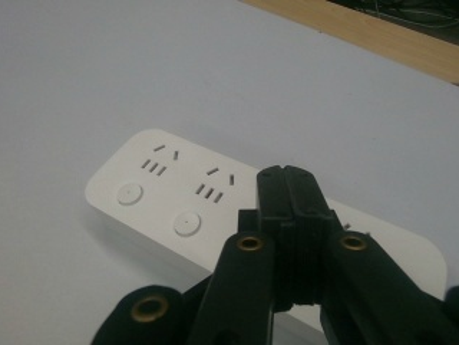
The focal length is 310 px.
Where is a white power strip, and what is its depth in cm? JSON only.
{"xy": [169, 190], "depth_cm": 18.5}
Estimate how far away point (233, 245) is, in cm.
7.1
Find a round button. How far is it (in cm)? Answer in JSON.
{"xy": [187, 223], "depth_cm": 17.0}
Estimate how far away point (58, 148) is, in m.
0.251
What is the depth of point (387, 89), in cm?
27.5
